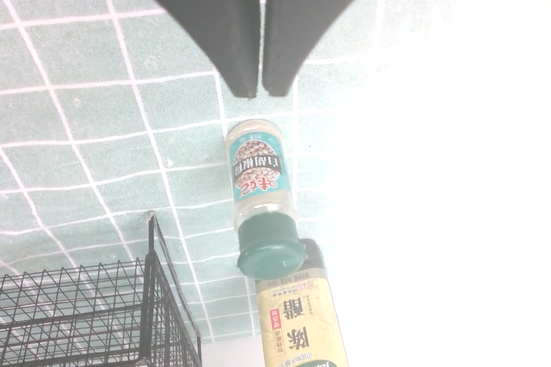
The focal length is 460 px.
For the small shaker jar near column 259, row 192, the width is 0.035 meters.
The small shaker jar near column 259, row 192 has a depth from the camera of 0.268 meters.
